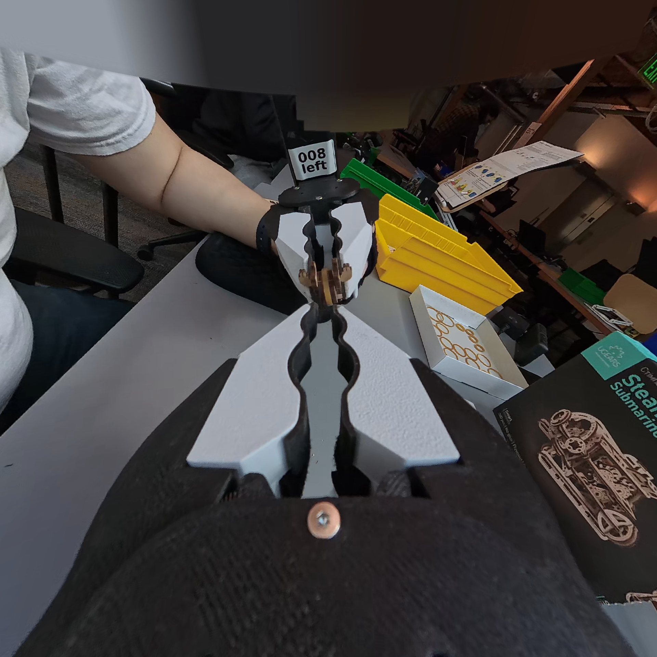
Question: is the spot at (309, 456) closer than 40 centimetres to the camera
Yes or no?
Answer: Yes

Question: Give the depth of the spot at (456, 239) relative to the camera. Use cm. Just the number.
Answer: 68.7

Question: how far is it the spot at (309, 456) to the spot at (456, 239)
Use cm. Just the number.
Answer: 65.7

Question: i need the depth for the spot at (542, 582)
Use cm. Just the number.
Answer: 4.3

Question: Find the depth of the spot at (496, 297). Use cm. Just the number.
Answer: 56.6

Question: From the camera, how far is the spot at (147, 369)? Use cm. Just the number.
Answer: 21.8

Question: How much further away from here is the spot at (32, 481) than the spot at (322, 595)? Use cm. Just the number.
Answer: 10.7

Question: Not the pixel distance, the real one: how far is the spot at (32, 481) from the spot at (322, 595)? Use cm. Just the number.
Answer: 19.6

